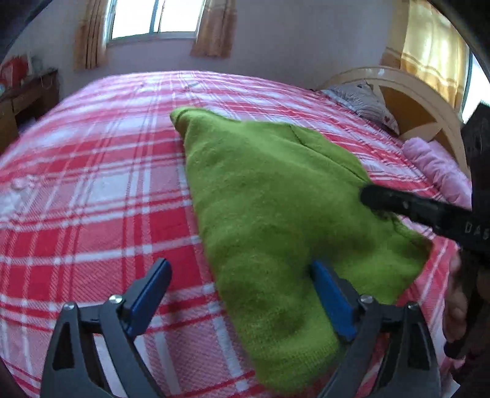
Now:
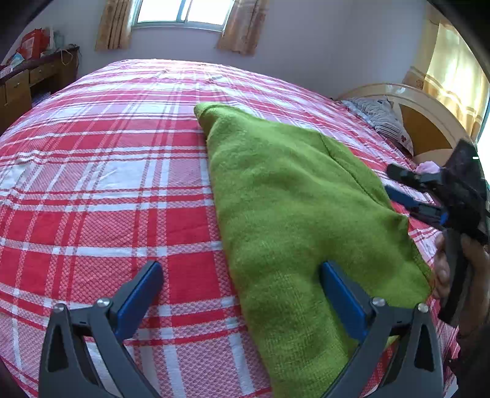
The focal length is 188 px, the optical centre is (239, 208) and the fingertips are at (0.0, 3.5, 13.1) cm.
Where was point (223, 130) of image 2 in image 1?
[195, 136]
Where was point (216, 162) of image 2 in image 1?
[190, 165]
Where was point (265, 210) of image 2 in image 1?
[242, 207]
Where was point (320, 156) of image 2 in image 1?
[291, 146]
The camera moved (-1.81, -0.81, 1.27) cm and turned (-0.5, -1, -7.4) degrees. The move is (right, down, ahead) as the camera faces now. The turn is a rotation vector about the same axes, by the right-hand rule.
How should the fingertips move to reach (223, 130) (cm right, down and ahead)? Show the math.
Match in image 1: (195, 136)
Lens distortion: too large to triangulate
Estimated depth: about 18.2 cm
Right of the camera: about -1.6 cm
Down from the camera: about -8.0 cm
Offset = (right, down, depth) - fingertips = (-1.6, -8.0, 18.2) - (0.0, 3.5, 13.1) = (-1.6, -11.5, 5.1) cm
Between the fingers? no
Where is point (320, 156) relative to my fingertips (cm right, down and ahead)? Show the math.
Match in image 1: (291, 146)
Lens distortion: too large to triangulate
Estimated depth: about 19.7 cm
Right of the camera: about 9.4 cm
Down from the camera: about -6.0 cm
Offset = (right, down, depth) - fingertips = (9.4, -6.0, 19.7) - (0.0, 3.5, 13.1) = (9.4, -9.5, 6.6) cm
Between the fingers? no
